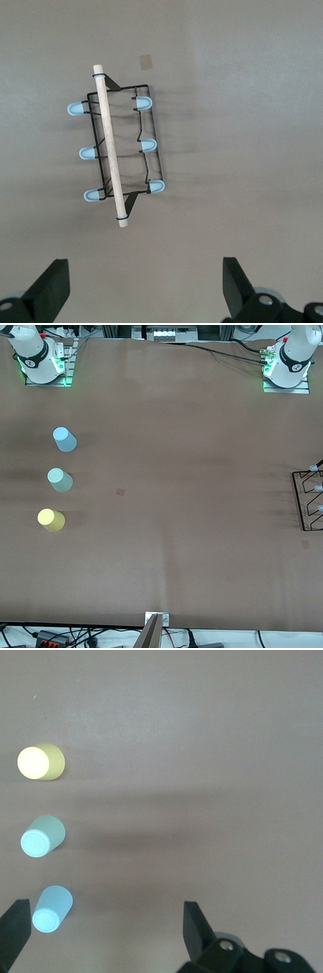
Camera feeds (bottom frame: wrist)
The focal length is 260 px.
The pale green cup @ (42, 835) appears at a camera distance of 48 cm.
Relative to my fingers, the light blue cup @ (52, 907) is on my left.
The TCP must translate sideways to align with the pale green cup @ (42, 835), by 14 cm left.
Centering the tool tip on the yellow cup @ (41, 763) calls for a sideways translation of 14 cm left.
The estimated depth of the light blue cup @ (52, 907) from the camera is 53 cm.
